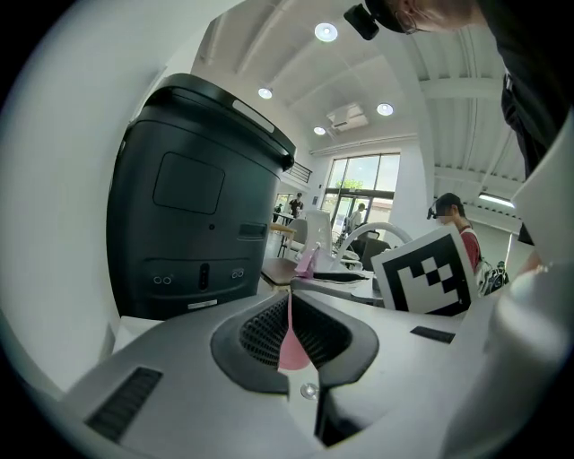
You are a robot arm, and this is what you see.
how far between the spot at pixel x=378, y=250 and the spot at pixel x=195, y=218
Report lengths in meters.
Answer:
Roughly 1.799 meters.
how far between the spot at pixel x=271, y=210 and the spot at pixel x=371, y=187
Report lengths in meters.
Answer:
Roughly 5.778 meters.
how far between the spot at pixel x=182, y=264 and the spot at pixel x=191, y=144
Report lengths in meters.
Answer:
Roughly 0.299 meters.
Check if the spot at pixel x=371, y=187 is closer to camera than the spot at pixel x=191, y=144.
Answer:
No.
